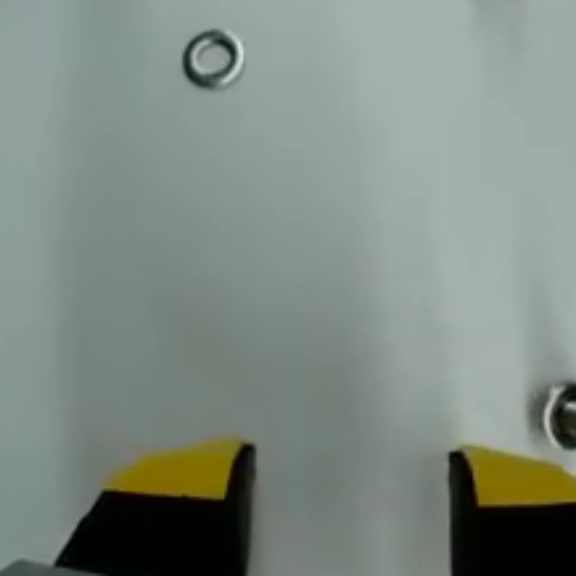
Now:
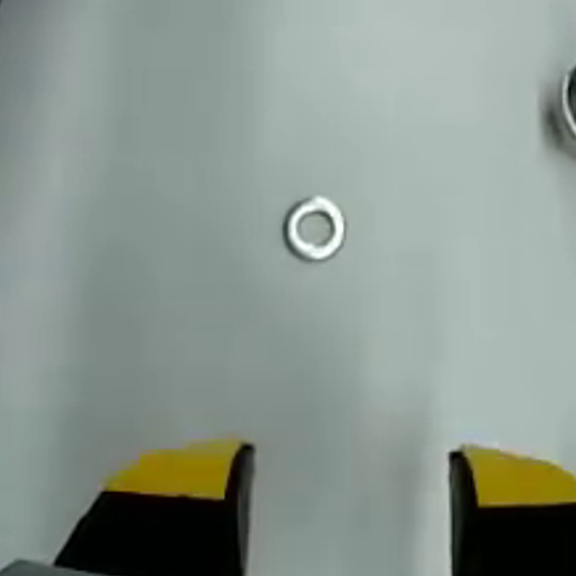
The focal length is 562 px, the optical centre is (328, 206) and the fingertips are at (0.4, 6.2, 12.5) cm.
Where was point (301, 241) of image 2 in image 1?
[202, 69]
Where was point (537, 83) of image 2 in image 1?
out of view
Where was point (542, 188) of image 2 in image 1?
out of view
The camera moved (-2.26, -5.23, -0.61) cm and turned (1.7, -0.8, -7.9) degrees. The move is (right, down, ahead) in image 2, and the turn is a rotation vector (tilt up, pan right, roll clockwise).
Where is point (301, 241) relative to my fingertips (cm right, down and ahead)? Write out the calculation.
In image 1: (202, 69)
Lens distortion: small
Without the rotation = (202, 69) rotated by (-1.7, 0.8, 7.9) degrees = (230, 72)
Shift in y = 72 − 241 = -169 px
Pixels from centre = 72 − 206 = -134 px
Depth = (focal length × move down − pixels from centre × move ahead) ÷ shift = (562 × (-5.23) − (-134) × (-0.61)) ÷ (-169) = (-2939.26 − 81.74) ÷ (-169) = -3021 ÷ (-169) = 17.9 cm
Right of the camera = (x − centre x) × depth ÷ focal length = (301 − 328) × 17.9 ÷ 562 = -0.9 cm
Down from the camera = (y − centre y) × depth ÷ focal length = (241 − 206) × 17.9 ÷ 562 = 1.1 cm
Offset = (right, down, depth) − fingertips = (-0.9, 1.1, 17.9) − (0.4, 6.2, 12.5) = (-1.3, -5.1, 5.4) cm
If I closed now, would that point be between the fingertips? no
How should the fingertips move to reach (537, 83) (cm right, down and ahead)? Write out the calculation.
In image 1: out of view, so can't triangulate
Depth ≈ 19.4 cm
Right of the camera ≈ 7.7 cm
Down from the camera ≈ -4.6 cm
Offset = (right, down, depth) − fingertips = (7.7, -4.6, 19.4) − (0.4, 6.2, 12.5) = (7.3, -10.8, 6.9) cm
If I closed now, would that point be between the fingertips? no
